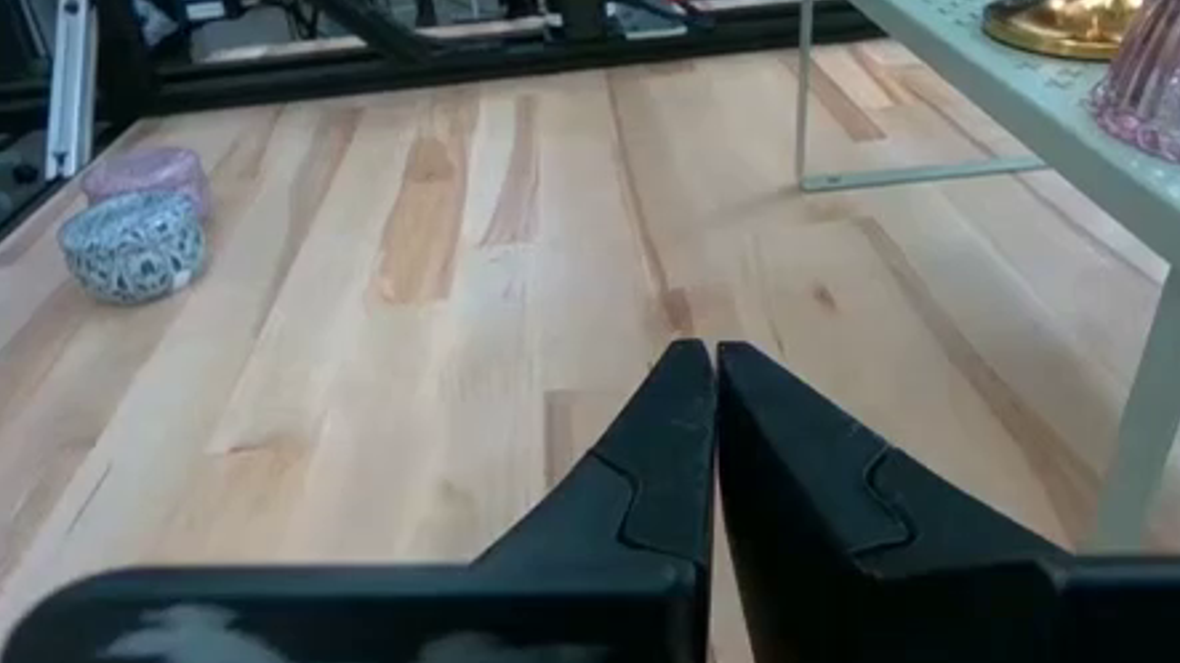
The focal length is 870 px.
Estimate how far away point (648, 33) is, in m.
0.719
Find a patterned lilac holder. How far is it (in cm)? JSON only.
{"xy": [150, 169], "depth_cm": 48.0}
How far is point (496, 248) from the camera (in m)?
0.457
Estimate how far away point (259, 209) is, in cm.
51.9
